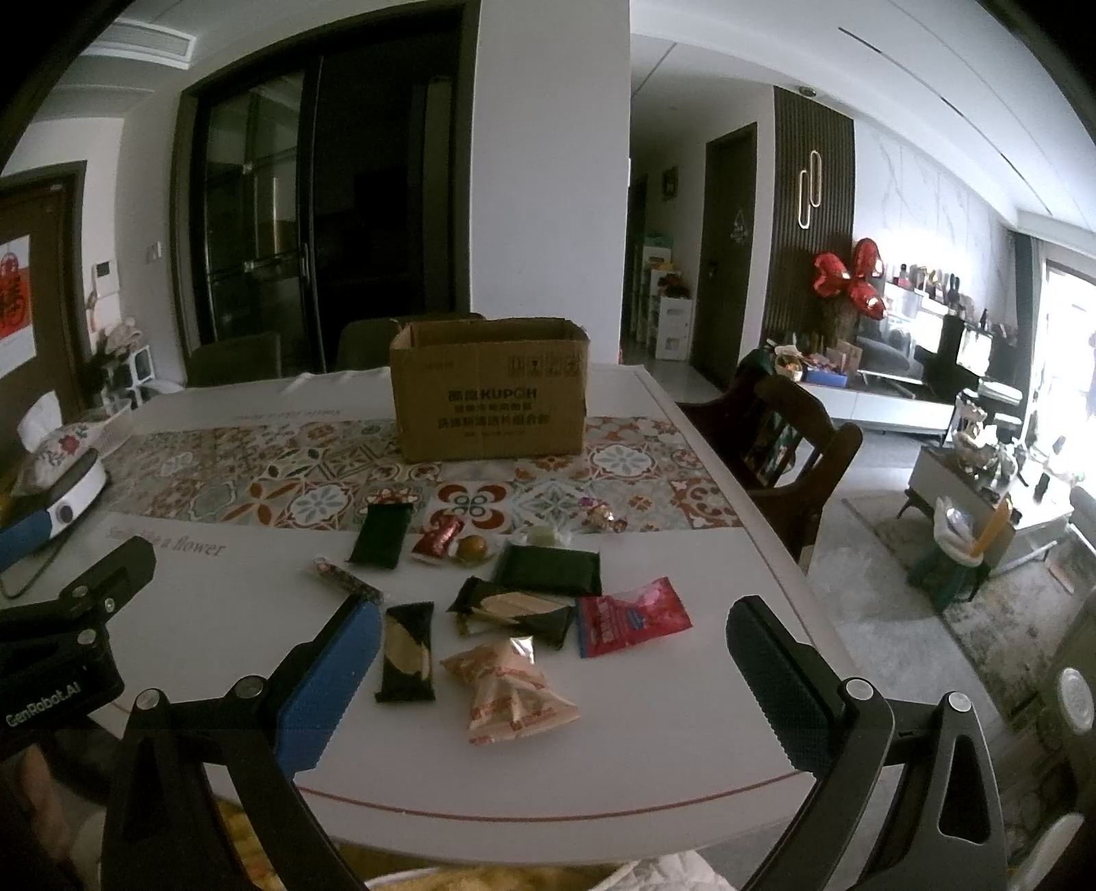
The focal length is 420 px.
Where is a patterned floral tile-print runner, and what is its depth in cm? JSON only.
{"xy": [317, 474], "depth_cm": 48.3}
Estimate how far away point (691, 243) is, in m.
3.296
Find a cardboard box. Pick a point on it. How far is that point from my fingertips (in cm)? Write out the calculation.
Where the fingertips would meet: at (558, 588), depth ≈ 12.9 cm
Cardboard box: at (496, 388), depth ≈ 47.3 cm
Ahead = object depth − fingertip depth = 47.3 − 12.9 = 34.4 cm
Right of the fingertips ≈ -6.7 cm
Down from the fingertips ≈ -13.2 cm
Straight-line distance = √(ahead² + right² + down²) = √(34.4² + (-6.7)² + (-13.2)²) = 37.4 cm
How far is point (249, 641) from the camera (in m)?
0.256
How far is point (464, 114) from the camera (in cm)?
112.3
